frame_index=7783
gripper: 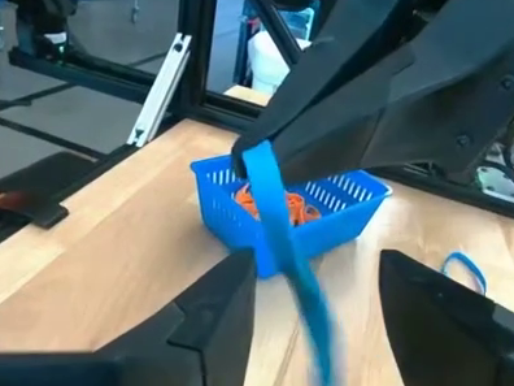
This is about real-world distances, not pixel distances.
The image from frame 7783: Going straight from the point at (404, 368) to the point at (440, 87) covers 6.7 centimetres.
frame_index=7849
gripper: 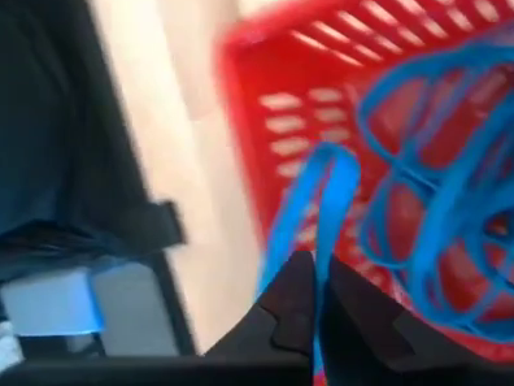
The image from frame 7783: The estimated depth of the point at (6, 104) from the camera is 218.2 centimetres.
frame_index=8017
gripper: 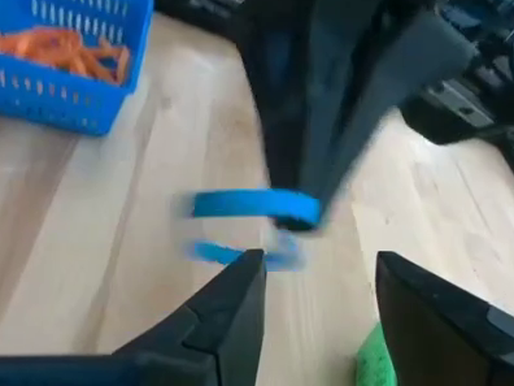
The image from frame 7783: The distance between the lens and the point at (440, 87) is 10.3 centimetres.
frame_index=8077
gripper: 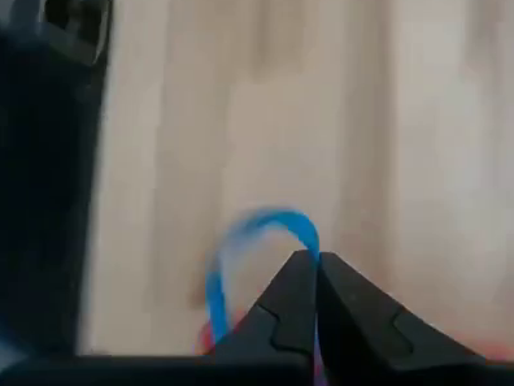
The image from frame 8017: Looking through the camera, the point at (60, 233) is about 25.5 centimetres away.
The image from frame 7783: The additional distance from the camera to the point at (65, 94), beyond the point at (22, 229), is 204.5 centimetres.
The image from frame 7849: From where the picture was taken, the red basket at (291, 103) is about 13.1 centimetres away.
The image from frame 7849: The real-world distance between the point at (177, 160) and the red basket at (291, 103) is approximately 10.0 centimetres.
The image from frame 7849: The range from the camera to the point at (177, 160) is 21.6 centimetres.
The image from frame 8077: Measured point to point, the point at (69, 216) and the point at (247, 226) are 12.7 centimetres apart.
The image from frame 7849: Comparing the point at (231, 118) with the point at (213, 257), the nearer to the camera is the point at (231, 118).
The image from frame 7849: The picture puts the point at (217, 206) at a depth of 20.7 centimetres.
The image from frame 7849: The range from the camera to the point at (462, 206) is 12.5 centimetres.
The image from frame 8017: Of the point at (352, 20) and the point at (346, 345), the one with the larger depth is the point at (346, 345).
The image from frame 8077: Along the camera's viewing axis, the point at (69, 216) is 28.0 centimetres out.
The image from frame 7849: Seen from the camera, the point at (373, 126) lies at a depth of 14.7 centimetres.
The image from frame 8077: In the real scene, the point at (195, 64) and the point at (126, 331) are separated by 16.5 centimetres, point to point.
